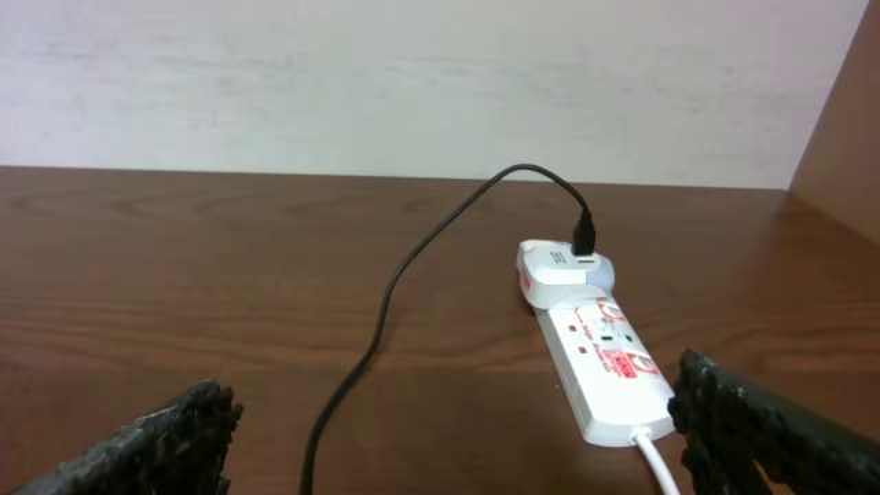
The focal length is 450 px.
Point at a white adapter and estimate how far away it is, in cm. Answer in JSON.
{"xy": [619, 391], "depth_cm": 27.8}
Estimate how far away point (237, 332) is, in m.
0.343
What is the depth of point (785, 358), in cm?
34.7
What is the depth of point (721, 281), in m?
0.436
